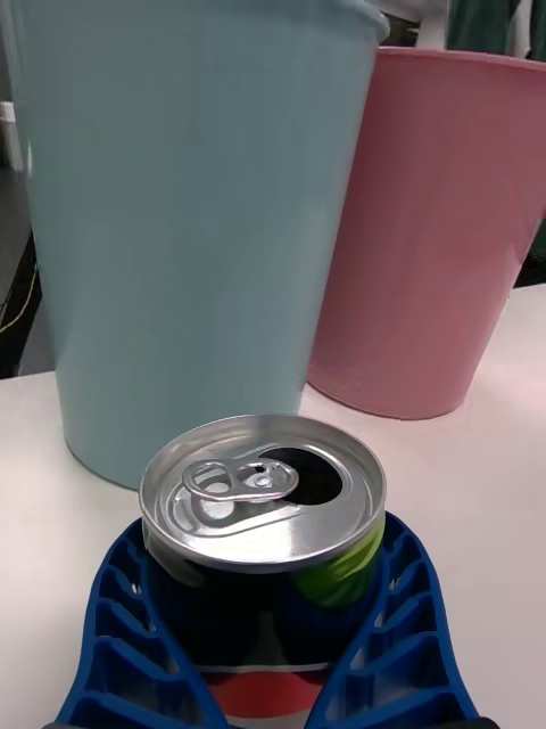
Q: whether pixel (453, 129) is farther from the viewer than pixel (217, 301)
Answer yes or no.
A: Yes
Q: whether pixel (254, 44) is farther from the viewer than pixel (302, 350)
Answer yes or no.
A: No
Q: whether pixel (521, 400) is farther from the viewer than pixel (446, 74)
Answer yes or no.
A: Yes
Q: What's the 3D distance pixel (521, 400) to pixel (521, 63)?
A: 25.8 centimetres
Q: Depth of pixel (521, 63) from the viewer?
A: 21.2 centimetres
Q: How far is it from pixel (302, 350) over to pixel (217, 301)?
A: 6.6 centimetres
